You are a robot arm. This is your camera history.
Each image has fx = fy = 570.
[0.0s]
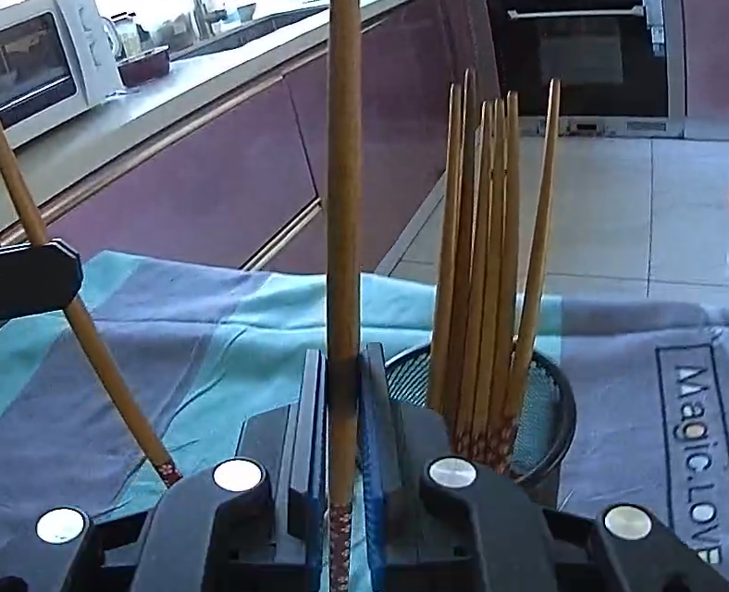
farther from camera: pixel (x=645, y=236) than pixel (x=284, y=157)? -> Yes.
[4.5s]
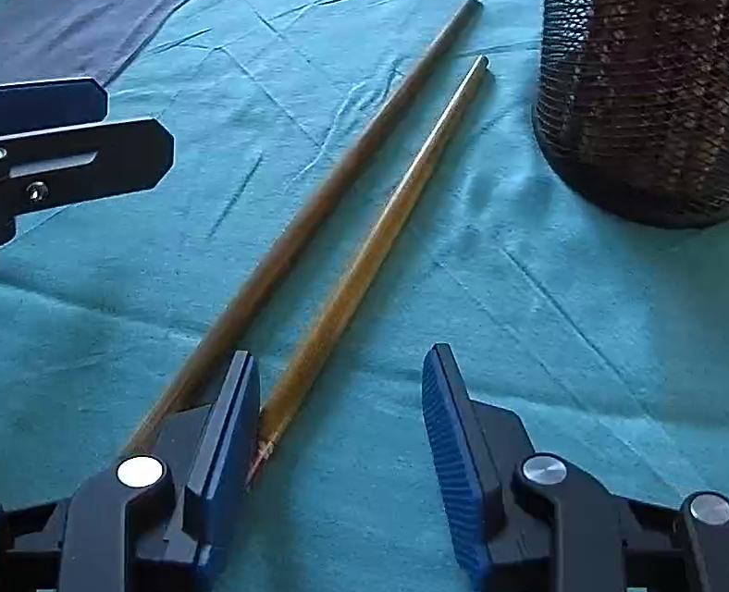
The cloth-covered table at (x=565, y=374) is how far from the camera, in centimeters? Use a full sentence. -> The distance from the camera to the cloth-covered table at (x=565, y=374) is 12.3 cm.
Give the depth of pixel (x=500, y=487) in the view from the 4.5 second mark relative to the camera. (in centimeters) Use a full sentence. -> The depth at pixel (x=500, y=487) in the view from the 4.5 second mark is 7.8 cm.
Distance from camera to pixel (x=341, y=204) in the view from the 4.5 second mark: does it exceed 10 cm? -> Yes.
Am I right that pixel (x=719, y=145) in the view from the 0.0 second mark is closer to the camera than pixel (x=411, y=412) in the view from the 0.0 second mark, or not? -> No.
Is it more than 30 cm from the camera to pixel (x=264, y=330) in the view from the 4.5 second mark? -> No.
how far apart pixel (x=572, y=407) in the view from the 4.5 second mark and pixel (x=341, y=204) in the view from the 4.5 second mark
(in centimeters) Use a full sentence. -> Going straight from pixel (x=572, y=407) in the view from the 4.5 second mark to pixel (x=341, y=204) in the view from the 4.5 second mark covers 8.3 cm.
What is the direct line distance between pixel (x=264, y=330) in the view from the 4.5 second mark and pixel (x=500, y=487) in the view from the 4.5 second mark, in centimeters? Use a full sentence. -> The straight-line distance between pixel (x=264, y=330) in the view from the 4.5 second mark and pixel (x=500, y=487) in the view from the 4.5 second mark is 7.9 cm.
